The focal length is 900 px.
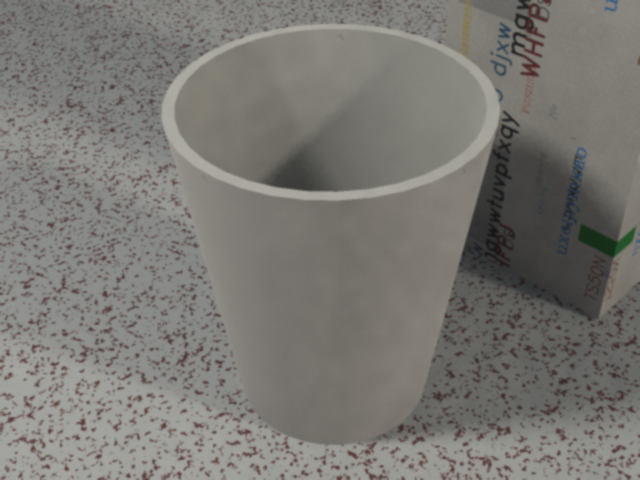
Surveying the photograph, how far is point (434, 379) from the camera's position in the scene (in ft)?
0.903

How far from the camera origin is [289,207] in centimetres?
18.9

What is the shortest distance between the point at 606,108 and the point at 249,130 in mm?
100

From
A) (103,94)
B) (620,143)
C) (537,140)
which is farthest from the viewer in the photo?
(103,94)

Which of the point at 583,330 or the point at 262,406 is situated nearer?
the point at 262,406

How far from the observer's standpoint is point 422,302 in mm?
223

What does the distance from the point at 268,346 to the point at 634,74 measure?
121 mm

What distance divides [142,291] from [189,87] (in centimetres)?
10.2

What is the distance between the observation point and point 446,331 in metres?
0.291

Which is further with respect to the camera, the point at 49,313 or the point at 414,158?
the point at 49,313

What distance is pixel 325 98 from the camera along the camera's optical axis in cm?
25.7

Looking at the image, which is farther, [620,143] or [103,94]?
[103,94]

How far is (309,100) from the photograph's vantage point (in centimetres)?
25.7

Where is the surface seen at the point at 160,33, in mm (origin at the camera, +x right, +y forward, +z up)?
(-81, 457, 104)

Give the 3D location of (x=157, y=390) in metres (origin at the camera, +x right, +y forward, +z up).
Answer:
(-0.049, 0.274, -0.046)

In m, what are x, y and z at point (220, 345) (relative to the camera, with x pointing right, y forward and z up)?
(-0.032, 0.288, -0.034)

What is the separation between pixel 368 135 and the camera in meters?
0.261

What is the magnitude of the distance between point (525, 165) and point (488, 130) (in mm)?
83

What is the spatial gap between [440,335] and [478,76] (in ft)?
0.316

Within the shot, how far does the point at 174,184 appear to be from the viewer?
356 millimetres

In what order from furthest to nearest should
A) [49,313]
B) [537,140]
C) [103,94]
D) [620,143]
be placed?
[103,94], [49,313], [537,140], [620,143]

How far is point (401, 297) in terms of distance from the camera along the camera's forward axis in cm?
21.5

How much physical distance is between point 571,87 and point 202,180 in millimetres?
118
